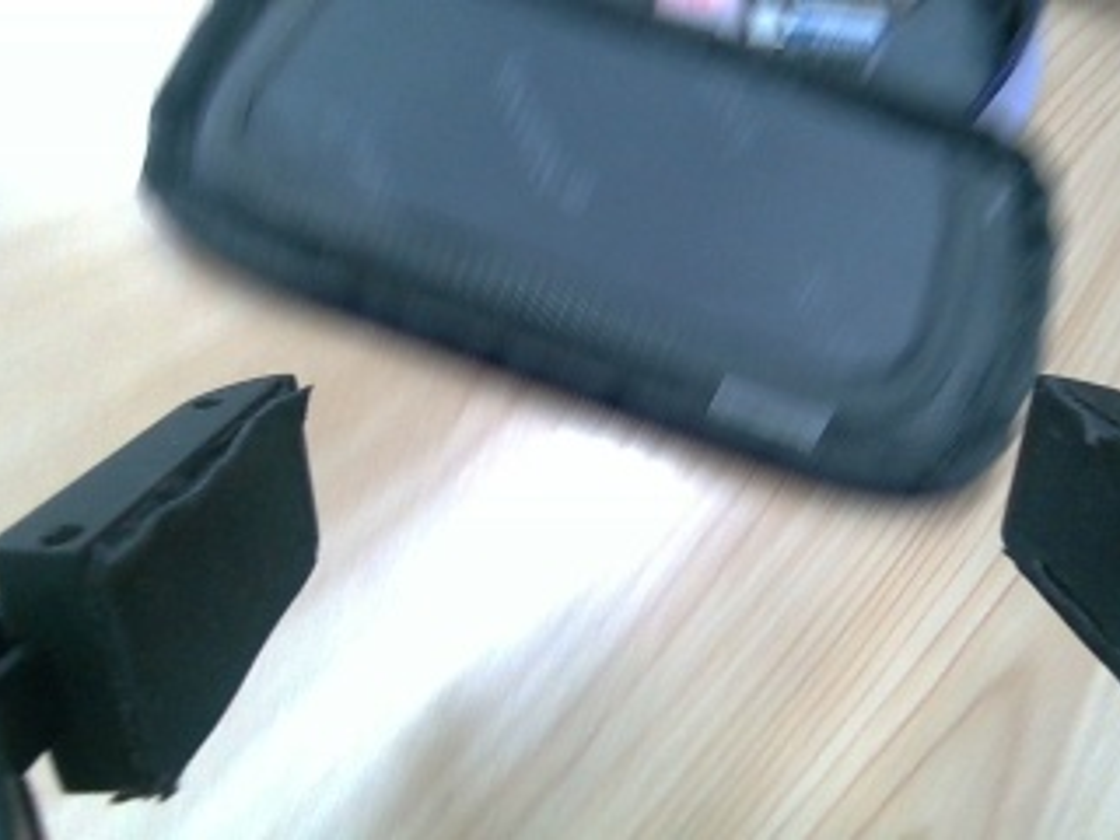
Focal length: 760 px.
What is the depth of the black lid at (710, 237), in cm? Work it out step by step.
Actual size: about 22.4 cm
Endpoints: (183, 54), (1036, 351)
Size in the image = sqrt((1036 - 183)^2 + (351 - 54)^2) = 903 px
Distance = focal length * actual size / size in the image = 760 * 22.4 / 903 = 18.9 cm
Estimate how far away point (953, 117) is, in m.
0.193
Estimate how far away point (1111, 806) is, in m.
0.140
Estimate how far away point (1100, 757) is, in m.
0.145
